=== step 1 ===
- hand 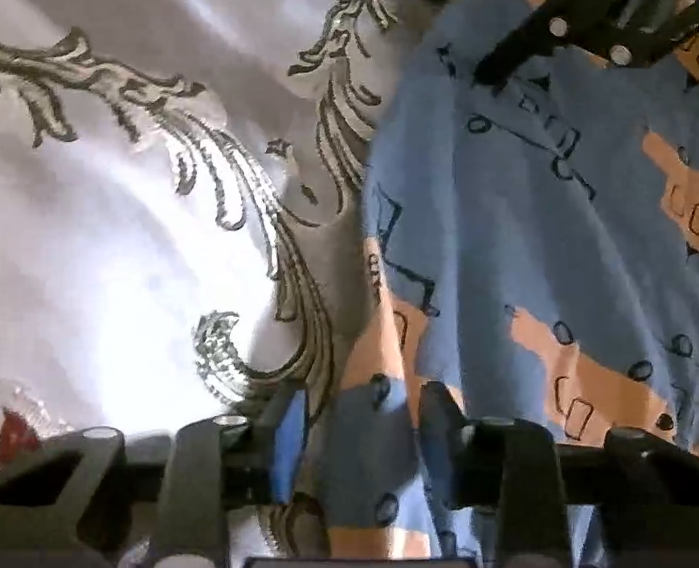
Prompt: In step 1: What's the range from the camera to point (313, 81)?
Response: roughly 214 mm

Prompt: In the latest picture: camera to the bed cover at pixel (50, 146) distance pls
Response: roughly 128 mm

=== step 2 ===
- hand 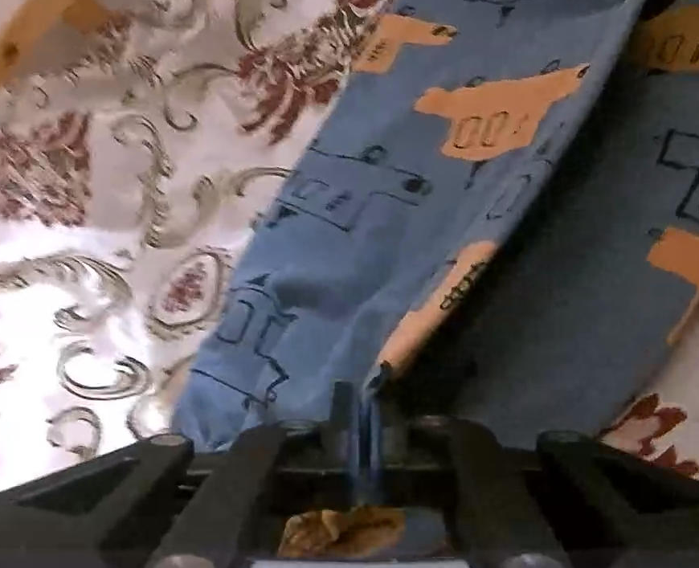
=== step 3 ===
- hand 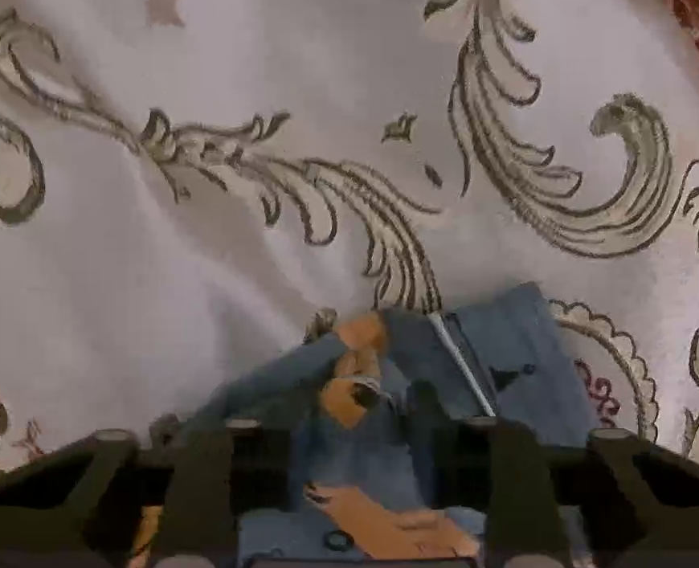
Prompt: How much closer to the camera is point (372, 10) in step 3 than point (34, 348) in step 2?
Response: 156 mm

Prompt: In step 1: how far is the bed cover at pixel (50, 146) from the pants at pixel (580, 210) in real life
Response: roughly 193 mm

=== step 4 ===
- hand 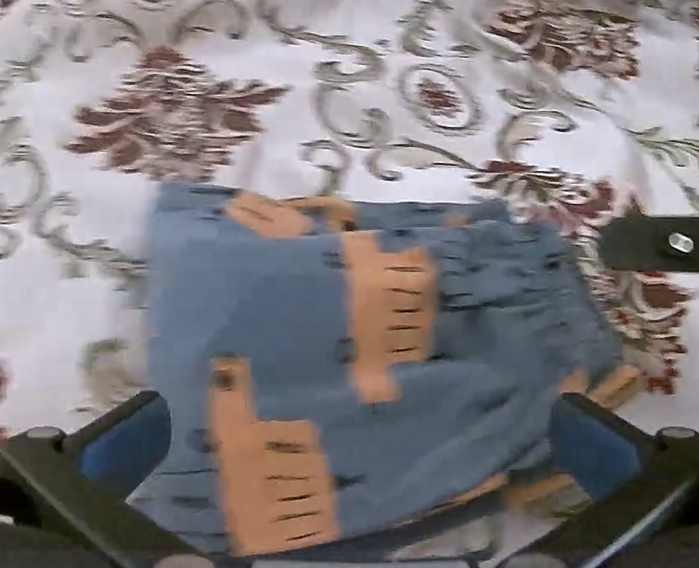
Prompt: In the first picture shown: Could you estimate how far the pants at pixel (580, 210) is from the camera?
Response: roughly 227 mm

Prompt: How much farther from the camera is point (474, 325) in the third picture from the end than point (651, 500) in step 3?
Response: 125 mm

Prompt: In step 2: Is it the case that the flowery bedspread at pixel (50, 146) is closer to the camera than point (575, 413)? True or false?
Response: false

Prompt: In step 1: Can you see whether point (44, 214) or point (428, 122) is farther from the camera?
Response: point (428, 122)

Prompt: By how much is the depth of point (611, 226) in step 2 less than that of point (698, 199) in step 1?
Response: 79 mm

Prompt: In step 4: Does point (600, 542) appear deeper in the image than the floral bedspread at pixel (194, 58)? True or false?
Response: false

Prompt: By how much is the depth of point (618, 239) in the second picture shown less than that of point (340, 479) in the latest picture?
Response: 42 mm

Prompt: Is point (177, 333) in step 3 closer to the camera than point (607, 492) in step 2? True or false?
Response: false

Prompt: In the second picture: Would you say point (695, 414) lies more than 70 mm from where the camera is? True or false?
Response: true

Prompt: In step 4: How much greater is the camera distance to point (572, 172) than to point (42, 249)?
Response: roughly 54 mm

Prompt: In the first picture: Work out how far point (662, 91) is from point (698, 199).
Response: roughly 60 mm

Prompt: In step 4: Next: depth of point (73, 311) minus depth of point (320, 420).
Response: roughly 63 mm

